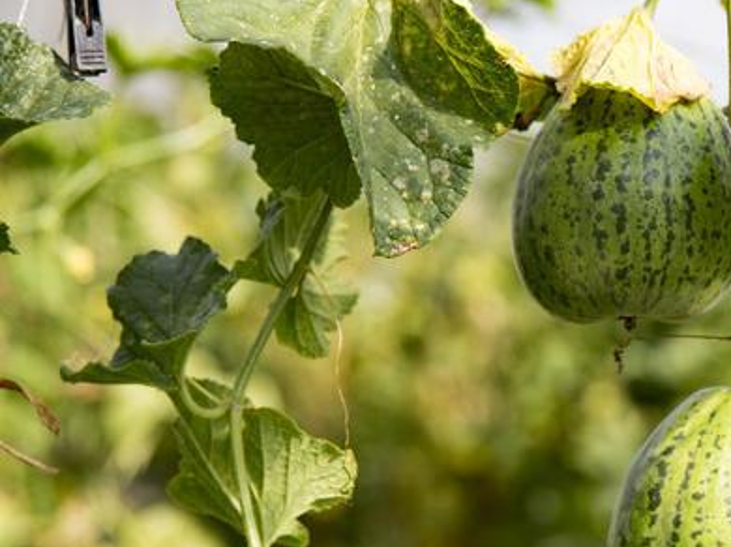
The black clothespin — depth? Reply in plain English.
Around 1.19 metres.
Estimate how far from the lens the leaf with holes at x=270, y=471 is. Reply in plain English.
The depth is 1.25 metres.
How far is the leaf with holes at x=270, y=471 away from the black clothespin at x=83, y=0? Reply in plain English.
0.27 metres
